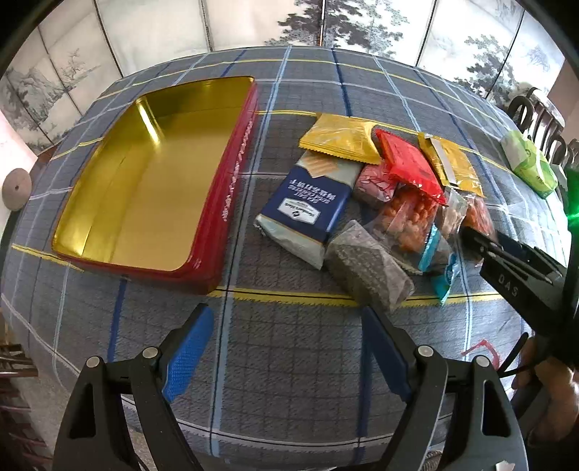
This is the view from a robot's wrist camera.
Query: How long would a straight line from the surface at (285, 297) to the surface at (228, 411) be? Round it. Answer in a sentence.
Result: The distance of the surface at (285, 297) from the surface at (228, 411) is about 9 centimetres.
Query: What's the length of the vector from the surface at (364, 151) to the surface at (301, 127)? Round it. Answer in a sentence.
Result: The surface at (364, 151) and the surface at (301, 127) sit about 9 centimetres from each other.
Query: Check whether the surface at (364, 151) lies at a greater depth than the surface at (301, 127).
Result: no
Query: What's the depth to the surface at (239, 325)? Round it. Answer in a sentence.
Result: From the lens, the surface at (239, 325) is about 15 centimetres away.
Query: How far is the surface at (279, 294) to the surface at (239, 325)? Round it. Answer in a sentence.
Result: Going straight from the surface at (279, 294) to the surface at (239, 325) covers 4 centimetres.
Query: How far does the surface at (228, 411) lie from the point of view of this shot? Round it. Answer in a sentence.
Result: The surface at (228, 411) lies at roughly 12 centimetres from the camera.
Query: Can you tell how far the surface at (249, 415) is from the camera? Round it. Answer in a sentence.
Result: The surface at (249, 415) lies at roughly 12 centimetres from the camera.
